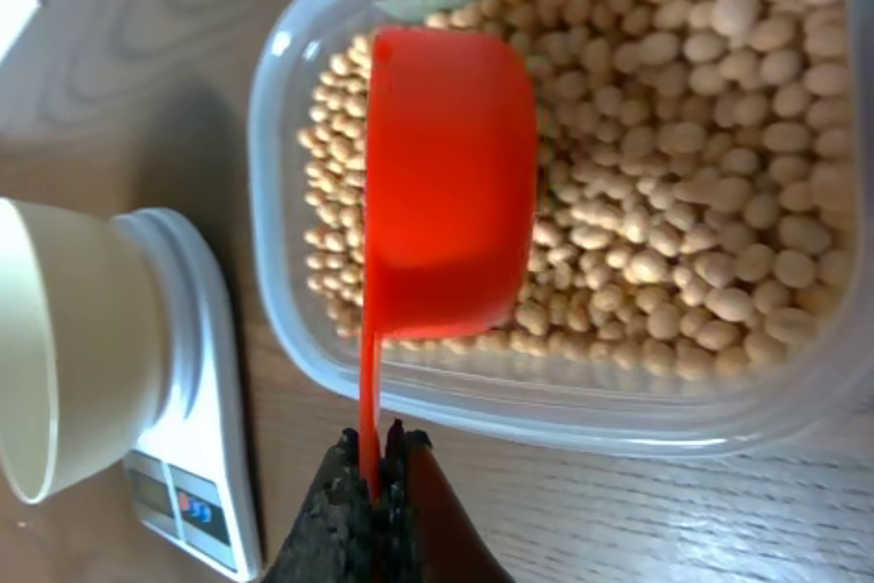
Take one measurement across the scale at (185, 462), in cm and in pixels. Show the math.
Real size ≈ 21.9 cm
Edges: (158, 209), (197, 558)
Size in the image = √((197 - 158)² + (558 - 209)²) = 351 px
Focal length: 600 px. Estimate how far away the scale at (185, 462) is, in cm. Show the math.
Depth = focal length × real size / size in the image = 600 × 21.9 / 351 = 37.4 cm
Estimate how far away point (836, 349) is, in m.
0.090
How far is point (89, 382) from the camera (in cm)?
28.2
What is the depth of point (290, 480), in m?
0.319
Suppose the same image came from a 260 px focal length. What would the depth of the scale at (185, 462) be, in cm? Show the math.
Depth = focal length × real size / size in the image = 260 × 21.9 / 351 = 16.2 cm
